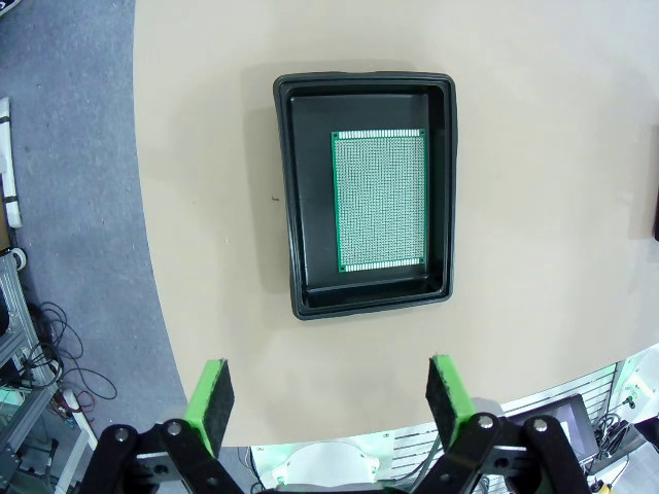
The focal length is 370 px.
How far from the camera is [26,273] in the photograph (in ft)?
3.544

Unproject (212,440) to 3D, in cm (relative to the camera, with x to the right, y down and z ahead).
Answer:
(-3.8, 6.1, 10.6)

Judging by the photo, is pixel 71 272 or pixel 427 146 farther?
pixel 71 272

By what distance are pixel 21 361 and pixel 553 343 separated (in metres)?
1.538

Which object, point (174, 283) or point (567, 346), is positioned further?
point (567, 346)

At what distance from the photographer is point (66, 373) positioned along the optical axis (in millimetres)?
1238

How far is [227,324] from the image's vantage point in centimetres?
32.4

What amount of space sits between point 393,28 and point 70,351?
1.569 meters

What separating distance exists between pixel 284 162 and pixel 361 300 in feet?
0.429

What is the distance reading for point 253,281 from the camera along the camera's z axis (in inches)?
12.39

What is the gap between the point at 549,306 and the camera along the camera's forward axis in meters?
0.376

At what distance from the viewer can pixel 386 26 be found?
26.2 cm

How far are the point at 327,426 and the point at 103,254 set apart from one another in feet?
3.567

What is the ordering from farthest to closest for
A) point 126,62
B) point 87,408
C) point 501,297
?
point 87,408
point 126,62
point 501,297

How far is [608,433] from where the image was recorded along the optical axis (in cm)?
69.3

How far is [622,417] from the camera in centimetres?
66.1

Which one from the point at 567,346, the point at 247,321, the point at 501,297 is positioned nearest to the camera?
the point at 247,321

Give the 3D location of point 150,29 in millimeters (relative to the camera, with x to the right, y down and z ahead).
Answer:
(-143, -178, 235)

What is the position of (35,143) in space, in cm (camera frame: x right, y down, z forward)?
(-101.6, -37.5, 95.3)

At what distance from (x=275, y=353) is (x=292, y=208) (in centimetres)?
14.9

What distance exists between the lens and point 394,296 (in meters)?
0.311

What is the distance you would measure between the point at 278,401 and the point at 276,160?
0.239 metres

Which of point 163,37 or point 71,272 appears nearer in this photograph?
point 163,37
